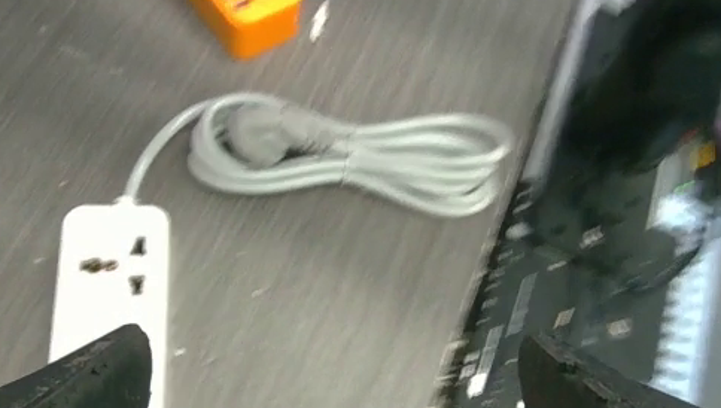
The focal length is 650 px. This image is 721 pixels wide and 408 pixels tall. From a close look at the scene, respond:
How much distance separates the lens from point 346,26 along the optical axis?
0.427 meters

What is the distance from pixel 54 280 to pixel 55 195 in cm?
4.8

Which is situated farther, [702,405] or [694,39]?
[702,405]

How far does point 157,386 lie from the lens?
0.925 ft

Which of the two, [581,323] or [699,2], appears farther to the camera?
[581,323]

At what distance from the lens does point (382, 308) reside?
13.58 inches

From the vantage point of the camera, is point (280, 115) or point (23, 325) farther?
point (280, 115)

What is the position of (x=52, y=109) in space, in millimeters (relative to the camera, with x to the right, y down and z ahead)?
(-171, -52, 359)

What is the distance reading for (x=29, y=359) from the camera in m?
0.298

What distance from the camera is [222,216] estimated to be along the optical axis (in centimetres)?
35.1

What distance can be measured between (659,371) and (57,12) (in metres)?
0.406

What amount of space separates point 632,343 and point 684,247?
74 mm

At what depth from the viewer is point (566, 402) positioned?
0.114 m

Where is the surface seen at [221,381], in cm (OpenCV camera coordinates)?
(-6.9, 8.8, 31.1)

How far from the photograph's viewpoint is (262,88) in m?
0.393

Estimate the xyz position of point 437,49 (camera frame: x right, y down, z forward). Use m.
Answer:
(0.050, -0.099, 0.433)

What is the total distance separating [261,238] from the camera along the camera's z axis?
0.349 metres

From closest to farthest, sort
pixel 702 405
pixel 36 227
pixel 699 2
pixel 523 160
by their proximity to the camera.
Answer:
1. pixel 699 2
2. pixel 36 227
3. pixel 702 405
4. pixel 523 160

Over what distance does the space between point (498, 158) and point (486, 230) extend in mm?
42

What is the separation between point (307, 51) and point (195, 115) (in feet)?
0.281

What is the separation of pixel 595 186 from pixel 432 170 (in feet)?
0.332

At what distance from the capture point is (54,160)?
1.136 feet

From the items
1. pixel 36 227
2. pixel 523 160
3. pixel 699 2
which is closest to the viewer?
pixel 699 2
